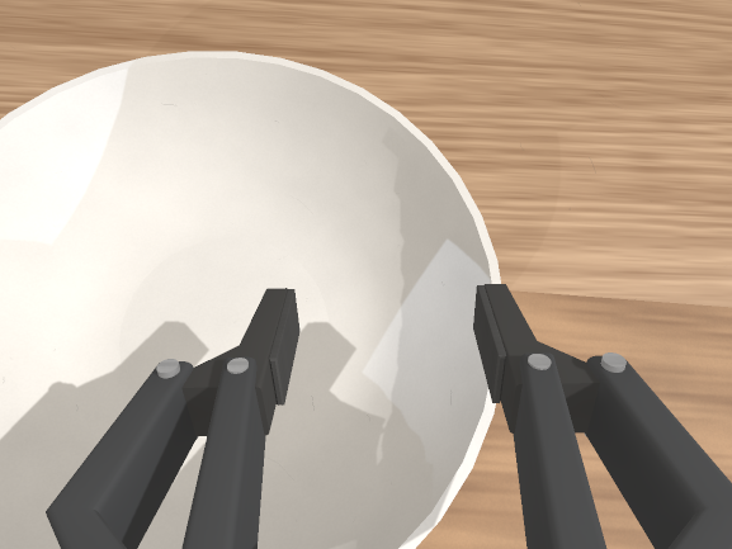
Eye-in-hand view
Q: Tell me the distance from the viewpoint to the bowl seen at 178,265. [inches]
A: about 7.8 in
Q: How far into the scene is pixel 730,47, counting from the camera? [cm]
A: about 26.9 cm
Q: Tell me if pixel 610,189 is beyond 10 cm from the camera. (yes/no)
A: yes
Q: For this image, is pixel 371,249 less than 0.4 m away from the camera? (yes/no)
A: yes
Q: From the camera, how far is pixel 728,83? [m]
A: about 0.260 m
